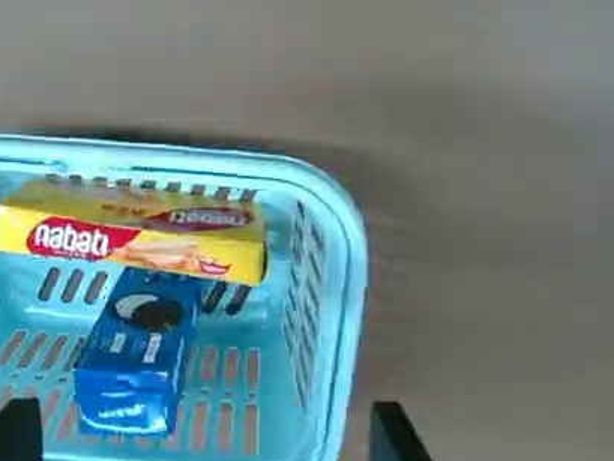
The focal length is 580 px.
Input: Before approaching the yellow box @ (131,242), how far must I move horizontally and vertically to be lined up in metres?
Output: 0.074 m to the left and 0.003 m up.
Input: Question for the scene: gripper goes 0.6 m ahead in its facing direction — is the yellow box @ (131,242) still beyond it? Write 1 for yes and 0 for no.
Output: 0
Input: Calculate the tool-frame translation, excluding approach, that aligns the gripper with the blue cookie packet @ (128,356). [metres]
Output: 0.067 m to the left and 0.062 m down.
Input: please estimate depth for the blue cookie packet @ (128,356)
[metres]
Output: About 0.373 m.
